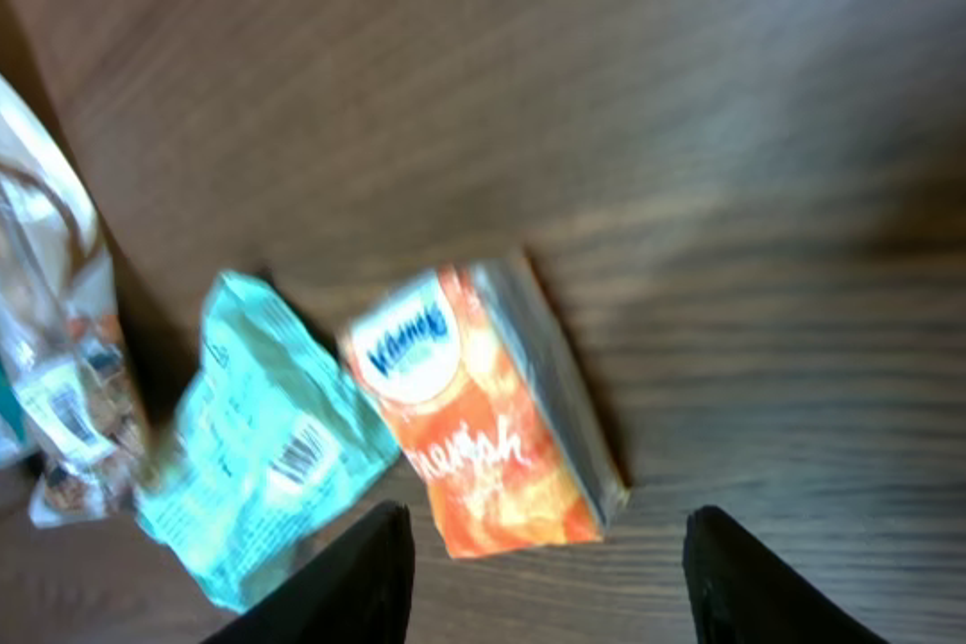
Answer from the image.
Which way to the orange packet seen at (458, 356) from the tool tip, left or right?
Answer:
Left
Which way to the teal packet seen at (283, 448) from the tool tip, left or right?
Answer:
Left
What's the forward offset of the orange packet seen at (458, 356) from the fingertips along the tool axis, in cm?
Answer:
5.2cm
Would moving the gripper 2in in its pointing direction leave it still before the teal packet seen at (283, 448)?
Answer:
Yes
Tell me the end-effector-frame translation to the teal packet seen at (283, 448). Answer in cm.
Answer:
8.8cm left, then 4.4cm down, then 7.9cm forward
